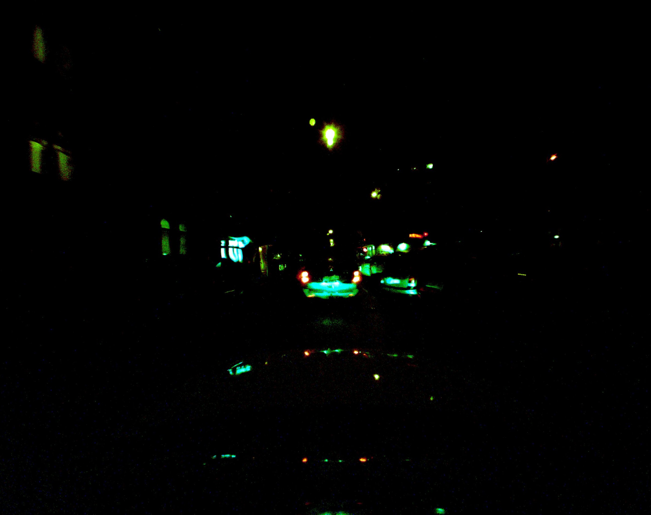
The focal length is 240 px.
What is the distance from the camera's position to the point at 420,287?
5.93m

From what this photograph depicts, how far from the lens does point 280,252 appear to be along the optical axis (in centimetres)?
5251

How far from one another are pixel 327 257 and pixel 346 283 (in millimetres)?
994

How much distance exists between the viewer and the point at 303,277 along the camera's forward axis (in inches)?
303

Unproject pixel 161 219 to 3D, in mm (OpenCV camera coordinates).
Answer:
(-7992, -1697, 11557)

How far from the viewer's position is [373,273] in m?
13.9

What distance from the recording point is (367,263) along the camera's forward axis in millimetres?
16576

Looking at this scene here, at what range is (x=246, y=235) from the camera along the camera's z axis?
910 inches

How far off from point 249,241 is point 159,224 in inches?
383

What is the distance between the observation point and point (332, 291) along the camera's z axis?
751 centimetres

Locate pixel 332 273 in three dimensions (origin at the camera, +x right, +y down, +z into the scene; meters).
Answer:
(0.08, 0.54, 7.59)

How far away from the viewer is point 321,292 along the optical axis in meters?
7.48

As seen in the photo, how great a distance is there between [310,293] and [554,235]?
1466 centimetres

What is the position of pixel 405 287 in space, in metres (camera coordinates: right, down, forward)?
(2.38, 0.97, 7.67)

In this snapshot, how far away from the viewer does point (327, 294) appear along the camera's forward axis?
7492 millimetres
